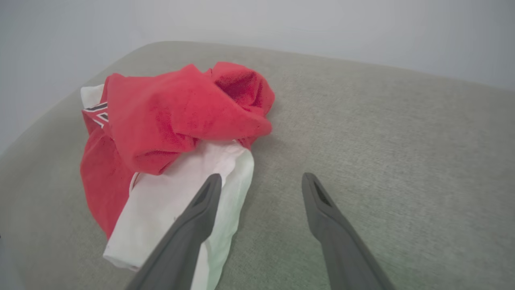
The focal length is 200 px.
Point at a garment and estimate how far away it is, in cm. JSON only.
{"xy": [170, 110], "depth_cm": 14.8}
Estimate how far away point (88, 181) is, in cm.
19.9
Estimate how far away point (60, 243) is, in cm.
21.6
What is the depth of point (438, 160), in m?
0.180
